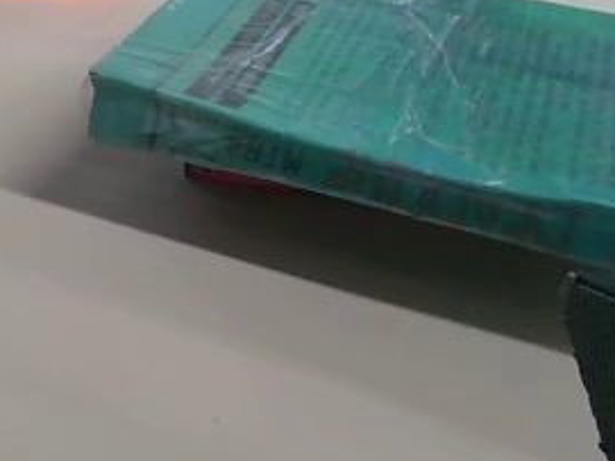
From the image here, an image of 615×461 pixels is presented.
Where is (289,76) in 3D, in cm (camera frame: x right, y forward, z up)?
(-0.7, 32.6, 5.6)

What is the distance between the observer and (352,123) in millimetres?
302

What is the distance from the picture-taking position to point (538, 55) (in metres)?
0.370

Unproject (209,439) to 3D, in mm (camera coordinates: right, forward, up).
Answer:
(-25, 225, -53)

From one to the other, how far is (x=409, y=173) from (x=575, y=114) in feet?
0.265

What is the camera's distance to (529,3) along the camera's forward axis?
41.5 centimetres

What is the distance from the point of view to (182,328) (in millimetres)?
262

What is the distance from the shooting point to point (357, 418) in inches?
9.45

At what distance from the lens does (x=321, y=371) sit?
0.255 m

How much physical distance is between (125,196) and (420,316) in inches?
4.56

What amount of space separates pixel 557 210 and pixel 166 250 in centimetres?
12.2

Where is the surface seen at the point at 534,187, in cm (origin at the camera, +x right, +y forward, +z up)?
(6.7, 28.3, 1.3)

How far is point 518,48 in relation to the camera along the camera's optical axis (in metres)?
0.374

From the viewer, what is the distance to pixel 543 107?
0.330 m

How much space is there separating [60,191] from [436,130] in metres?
0.135

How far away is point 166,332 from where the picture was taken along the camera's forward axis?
259 millimetres
